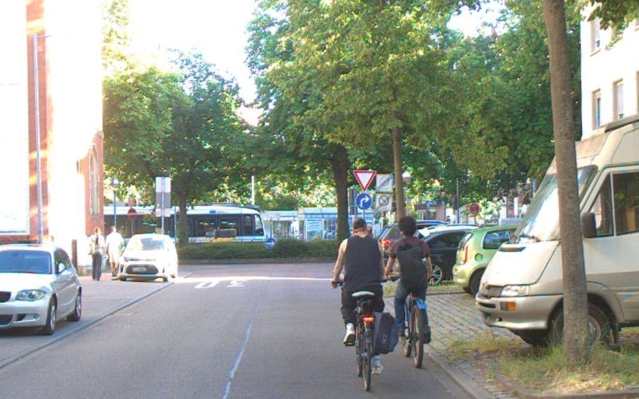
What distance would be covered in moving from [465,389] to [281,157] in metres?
43.5

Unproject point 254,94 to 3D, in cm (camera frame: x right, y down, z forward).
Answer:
(-348, -533, 5760)

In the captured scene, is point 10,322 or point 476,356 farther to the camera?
point 10,322

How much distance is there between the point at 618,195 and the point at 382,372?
4.83 metres

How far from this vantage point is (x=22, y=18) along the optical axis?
34558 mm

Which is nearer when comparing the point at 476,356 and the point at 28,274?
the point at 476,356

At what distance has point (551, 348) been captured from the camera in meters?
11.6

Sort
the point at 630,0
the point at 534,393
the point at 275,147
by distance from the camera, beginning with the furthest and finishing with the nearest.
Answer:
the point at 275,147, the point at 630,0, the point at 534,393

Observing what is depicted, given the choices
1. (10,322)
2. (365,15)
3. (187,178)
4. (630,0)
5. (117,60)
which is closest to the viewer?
(630,0)

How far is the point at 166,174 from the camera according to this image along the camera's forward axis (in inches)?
2151

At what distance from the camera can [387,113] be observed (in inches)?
941

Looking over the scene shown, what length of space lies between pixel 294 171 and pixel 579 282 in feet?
159

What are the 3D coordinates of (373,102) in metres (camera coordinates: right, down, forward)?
(1.19, -2.05, 23.77)

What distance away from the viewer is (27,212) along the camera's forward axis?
34.4 meters

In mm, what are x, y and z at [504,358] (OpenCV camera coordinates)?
(2069, 1701, 11899)

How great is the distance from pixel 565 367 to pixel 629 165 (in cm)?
278

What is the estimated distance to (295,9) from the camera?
25102 mm

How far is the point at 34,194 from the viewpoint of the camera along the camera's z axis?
3434 centimetres

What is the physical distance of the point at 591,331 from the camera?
482 inches

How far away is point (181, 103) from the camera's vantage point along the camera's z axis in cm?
4802

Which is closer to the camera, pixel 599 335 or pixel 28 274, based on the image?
pixel 599 335

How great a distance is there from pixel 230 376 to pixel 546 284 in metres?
3.74

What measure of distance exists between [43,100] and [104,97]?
1273 cm
